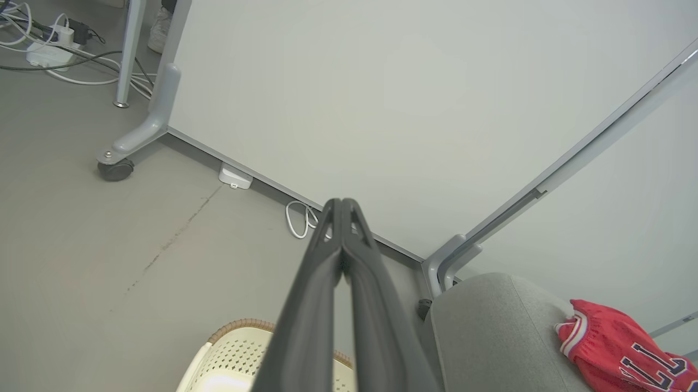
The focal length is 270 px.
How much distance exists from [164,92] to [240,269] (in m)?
0.475

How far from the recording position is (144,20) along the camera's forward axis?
1.276m

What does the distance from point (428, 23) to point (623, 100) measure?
1.703 ft

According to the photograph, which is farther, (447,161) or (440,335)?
(447,161)

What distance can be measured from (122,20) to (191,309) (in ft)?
4.565

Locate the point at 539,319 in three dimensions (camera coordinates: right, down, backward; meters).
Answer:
(0.372, 0.258, -0.509)

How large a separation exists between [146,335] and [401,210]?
66.5 cm

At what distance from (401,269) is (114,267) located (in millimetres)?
810

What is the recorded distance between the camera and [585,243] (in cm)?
85.8

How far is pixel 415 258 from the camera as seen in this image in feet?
3.107

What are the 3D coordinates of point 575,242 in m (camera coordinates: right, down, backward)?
(0.748, 0.181, -0.859)

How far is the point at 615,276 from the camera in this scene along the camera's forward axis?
931 mm

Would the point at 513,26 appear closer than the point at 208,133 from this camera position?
Yes

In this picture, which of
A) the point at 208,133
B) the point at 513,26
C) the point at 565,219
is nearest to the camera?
the point at 513,26

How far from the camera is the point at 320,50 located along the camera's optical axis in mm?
591

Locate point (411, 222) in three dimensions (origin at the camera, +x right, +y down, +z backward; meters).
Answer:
(0.199, 0.112, -0.853)

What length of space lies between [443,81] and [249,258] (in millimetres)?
626

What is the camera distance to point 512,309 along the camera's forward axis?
537mm

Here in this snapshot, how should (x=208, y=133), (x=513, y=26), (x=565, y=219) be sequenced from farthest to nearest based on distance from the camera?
(x=565, y=219) → (x=208, y=133) → (x=513, y=26)

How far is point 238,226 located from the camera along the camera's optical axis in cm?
69.9

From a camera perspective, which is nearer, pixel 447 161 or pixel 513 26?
pixel 513 26

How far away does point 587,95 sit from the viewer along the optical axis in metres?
0.613

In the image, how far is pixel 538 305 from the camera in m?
0.542
